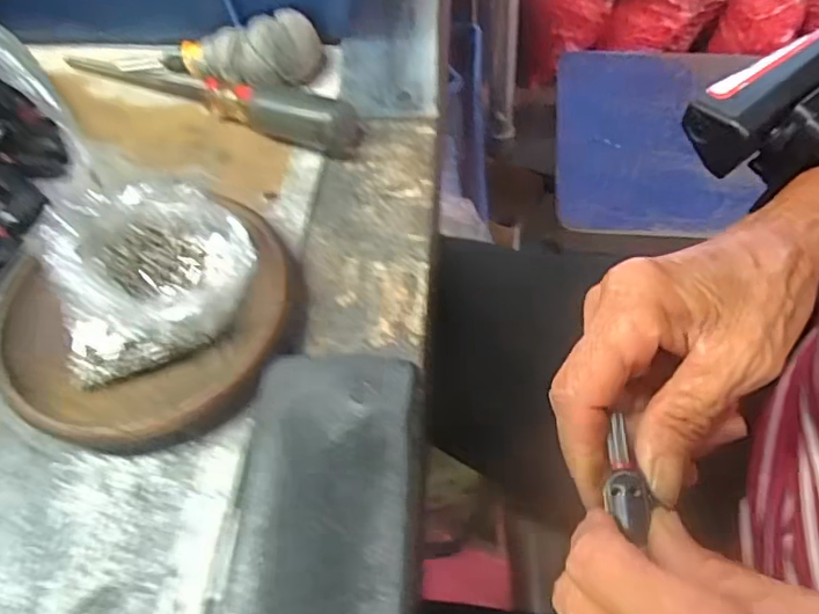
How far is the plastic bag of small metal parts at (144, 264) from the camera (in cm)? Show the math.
Endpoints: (30, 246), (257, 247)
Real span: about 9.1 cm
Span in pixels = sqrt((257 - 30)^2 + (247 - 246)^2) = 227 px
Focal length: about 660 px
Depth = focal length * real span / span in pixels = 660 * 9.1 / 227 = 26.5 cm
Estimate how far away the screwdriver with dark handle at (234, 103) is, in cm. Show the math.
Endpoints: (66, 57), (361, 144)
Real span: about 15.5 cm
Span in pixels = sqrt((361 - 66)^2 + (144 - 57)^2) = 308 px
Depth = focal length * real span / span in pixels = 660 * 15.5 / 308 = 33.2 cm
